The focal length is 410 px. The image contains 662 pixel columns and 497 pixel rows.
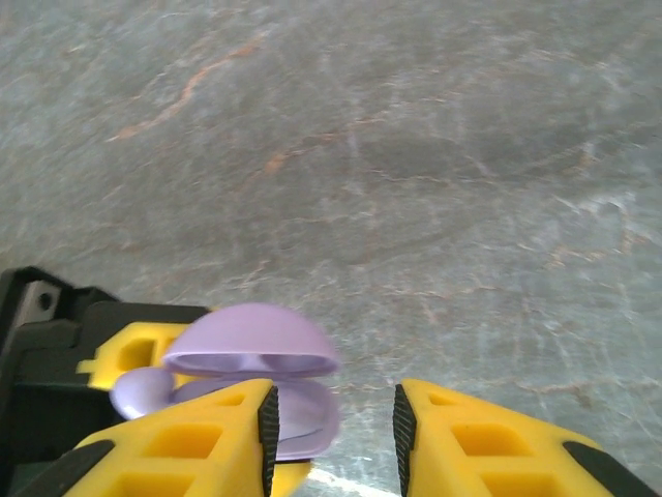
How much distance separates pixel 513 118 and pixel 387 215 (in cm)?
9.1

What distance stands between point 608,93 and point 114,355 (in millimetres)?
256

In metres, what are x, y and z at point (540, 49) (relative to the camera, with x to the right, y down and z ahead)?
(0.117, -0.111, 0.228)

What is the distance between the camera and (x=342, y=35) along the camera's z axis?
11.06 inches

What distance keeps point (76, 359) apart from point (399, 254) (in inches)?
6.98

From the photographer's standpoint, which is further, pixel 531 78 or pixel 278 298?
pixel 278 298

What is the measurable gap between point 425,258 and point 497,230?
0.142 ft

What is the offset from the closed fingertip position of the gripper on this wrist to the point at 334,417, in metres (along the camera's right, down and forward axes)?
(-0.001, 0.013, 0.019)

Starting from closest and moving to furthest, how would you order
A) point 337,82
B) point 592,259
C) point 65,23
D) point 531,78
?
1. point 592,259
2. point 531,78
3. point 337,82
4. point 65,23

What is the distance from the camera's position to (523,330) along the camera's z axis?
217 millimetres

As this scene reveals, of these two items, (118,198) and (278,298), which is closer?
(278,298)

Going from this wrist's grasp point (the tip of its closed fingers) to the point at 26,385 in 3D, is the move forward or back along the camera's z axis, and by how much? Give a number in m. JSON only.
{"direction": "forward", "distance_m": 0.022}

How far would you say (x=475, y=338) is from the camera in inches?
8.92

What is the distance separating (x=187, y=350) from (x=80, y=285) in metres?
0.33

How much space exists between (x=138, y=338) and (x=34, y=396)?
34 mm

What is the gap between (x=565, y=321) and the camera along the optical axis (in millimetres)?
209

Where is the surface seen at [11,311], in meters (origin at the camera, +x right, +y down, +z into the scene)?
(-0.106, 0.022, 0.132)

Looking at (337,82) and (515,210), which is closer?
(515,210)

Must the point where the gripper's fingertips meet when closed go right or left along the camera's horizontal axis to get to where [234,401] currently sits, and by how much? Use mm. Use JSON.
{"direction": "left", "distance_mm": 20}

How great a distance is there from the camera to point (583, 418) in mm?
202

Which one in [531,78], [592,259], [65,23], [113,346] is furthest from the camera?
[65,23]

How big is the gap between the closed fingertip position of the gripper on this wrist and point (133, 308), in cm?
7.4

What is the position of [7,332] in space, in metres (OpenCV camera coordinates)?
(-0.105, 0.028, 0.129)

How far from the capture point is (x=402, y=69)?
260 millimetres

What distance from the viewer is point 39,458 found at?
4.68 inches

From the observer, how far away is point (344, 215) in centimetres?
26.7

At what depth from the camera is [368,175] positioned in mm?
263
